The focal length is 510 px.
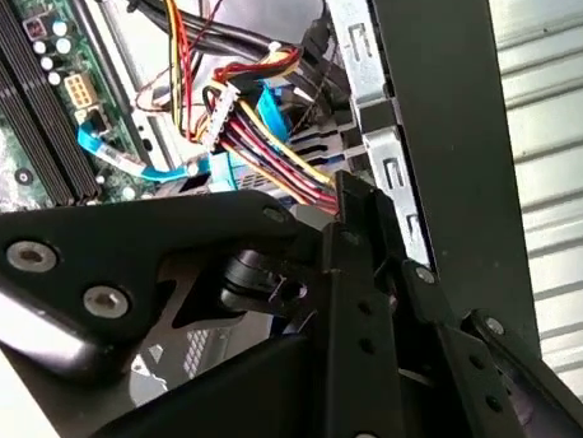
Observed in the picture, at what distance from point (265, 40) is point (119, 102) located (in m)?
0.121

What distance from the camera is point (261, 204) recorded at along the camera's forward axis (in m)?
0.116

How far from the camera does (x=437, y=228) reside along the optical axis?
0.187m

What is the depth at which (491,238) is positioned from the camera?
0.189 meters

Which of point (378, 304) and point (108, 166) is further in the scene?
point (108, 166)

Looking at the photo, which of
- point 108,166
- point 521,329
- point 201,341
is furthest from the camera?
point 108,166

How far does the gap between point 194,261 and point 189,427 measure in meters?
0.038

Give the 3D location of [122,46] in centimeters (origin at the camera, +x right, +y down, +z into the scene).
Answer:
(-10.7, -10.9, 33.0)

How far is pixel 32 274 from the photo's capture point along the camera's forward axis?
0.070m

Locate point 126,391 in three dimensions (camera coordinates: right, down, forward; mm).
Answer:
(-24, 25, 73)

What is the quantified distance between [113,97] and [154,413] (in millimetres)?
306

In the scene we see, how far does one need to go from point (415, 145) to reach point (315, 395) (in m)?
0.122

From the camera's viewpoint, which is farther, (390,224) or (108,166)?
(108,166)

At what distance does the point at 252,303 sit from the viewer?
11.1 cm

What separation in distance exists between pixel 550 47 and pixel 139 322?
13.57 inches

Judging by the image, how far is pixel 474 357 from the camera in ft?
0.311

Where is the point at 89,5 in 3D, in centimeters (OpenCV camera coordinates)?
(-12.4, -13.1, 32.1)

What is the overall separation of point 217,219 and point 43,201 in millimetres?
301

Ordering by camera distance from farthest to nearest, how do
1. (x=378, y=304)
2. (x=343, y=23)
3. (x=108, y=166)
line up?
(x=108, y=166) > (x=343, y=23) > (x=378, y=304)

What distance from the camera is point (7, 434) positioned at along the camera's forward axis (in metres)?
0.071

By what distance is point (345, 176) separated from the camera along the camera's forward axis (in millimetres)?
162

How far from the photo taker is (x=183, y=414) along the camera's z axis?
0.215ft

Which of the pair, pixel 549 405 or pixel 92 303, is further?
pixel 549 405
